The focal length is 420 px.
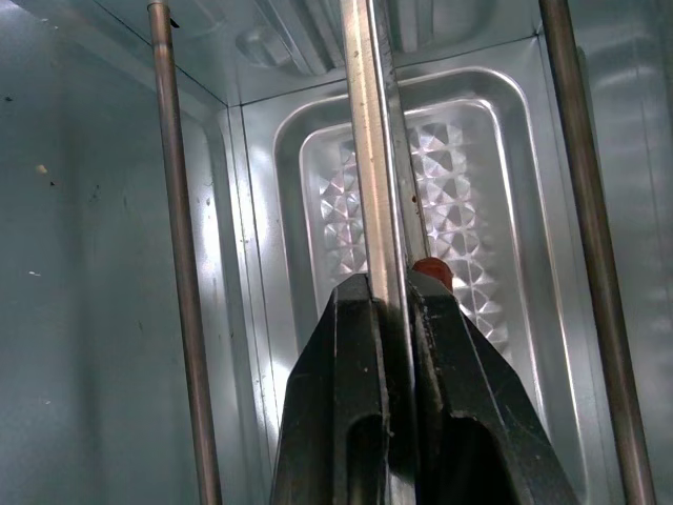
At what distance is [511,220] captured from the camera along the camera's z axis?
0.714 feet

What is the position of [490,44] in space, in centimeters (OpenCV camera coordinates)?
(8.1, -10.5, 20.8)

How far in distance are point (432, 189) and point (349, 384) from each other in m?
0.18

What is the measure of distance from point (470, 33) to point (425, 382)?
19.2 cm

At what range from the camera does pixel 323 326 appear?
0.233 feet

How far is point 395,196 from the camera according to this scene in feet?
0.26

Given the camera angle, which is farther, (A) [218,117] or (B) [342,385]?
(A) [218,117]

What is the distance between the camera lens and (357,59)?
8.1cm

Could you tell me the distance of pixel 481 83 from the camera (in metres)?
0.22

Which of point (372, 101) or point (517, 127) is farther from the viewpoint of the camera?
point (517, 127)

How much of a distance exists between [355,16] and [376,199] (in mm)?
37

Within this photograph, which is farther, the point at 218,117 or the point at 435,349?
the point at 218,117

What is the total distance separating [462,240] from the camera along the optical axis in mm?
220

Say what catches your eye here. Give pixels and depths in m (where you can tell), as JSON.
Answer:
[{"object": "sausage tray", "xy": [378, 147], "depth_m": 0.079}, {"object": "reddish sausage", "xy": [432, 270]}]

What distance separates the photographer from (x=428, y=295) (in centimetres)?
7.4

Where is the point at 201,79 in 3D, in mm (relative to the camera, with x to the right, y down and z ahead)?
(-68, -91, 217)

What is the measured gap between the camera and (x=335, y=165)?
0.24m
